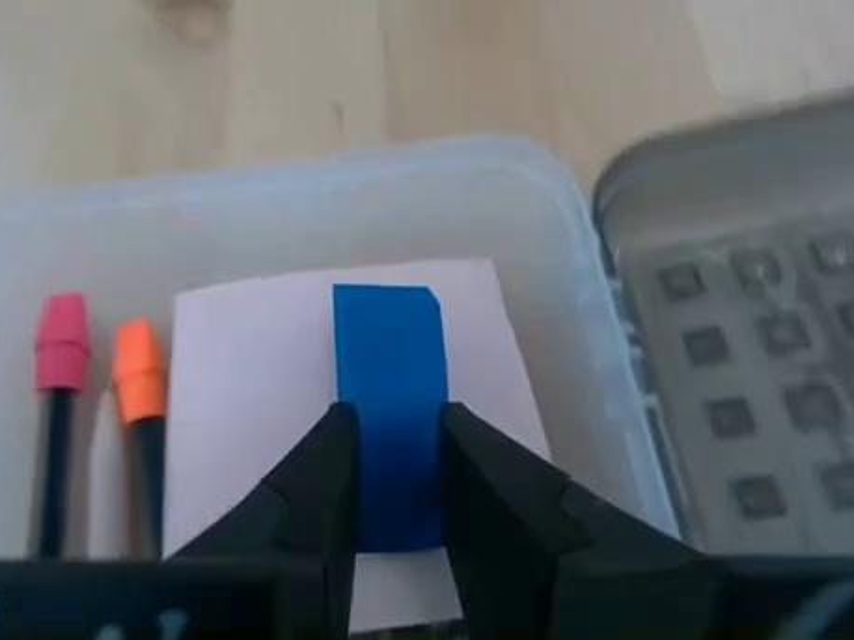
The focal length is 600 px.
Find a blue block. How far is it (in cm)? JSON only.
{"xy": [388, 403], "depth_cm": 9.8}
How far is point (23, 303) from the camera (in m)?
0.15
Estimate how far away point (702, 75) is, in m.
0.17
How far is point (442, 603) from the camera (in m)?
0.10
